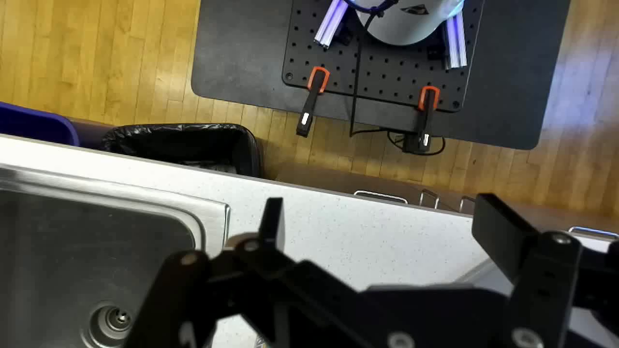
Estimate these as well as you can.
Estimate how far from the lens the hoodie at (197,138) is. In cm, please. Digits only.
No hoodie in this image
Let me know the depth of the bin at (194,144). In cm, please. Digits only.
93.4
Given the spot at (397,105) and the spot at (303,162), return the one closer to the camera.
spot at (397,105)
